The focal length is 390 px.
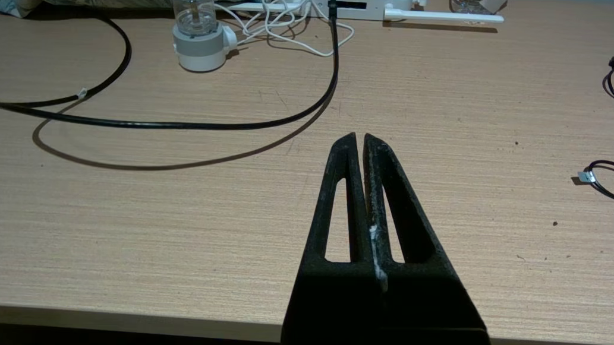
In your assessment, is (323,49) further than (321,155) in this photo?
Yes

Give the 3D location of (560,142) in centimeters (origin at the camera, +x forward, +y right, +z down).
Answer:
(41.6, 28.7, -3.3)

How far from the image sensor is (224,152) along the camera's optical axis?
41.5 cm

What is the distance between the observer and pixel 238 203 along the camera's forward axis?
368 millimetres

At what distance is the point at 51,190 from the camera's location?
15.06 inches

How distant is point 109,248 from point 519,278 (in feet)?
1.146

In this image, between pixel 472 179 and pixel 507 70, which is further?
pixel 507 70

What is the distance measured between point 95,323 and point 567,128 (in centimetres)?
51.6

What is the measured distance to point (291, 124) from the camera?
17.33 inches

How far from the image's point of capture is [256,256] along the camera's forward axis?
1.083ft

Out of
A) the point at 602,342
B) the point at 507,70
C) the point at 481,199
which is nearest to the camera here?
the point at 602,342

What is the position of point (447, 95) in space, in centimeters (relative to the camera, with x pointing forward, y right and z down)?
(47.4, 17.9, -9.7)

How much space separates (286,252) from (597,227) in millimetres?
288

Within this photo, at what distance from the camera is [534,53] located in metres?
0.535

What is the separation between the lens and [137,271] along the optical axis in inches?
12.77

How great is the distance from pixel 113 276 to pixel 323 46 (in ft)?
1.278

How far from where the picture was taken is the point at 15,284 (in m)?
0.320

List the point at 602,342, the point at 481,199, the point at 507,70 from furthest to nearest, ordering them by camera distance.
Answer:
the point at 507,70 > the point at 481,199 > the point at 602,342

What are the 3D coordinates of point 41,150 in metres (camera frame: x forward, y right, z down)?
(0.419, -0.280, -0.024)

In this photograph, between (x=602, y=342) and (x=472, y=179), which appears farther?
(x=472, y=179)

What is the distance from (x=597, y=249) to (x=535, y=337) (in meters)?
0.113

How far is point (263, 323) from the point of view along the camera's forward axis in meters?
0.294

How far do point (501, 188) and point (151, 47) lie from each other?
49.2cm
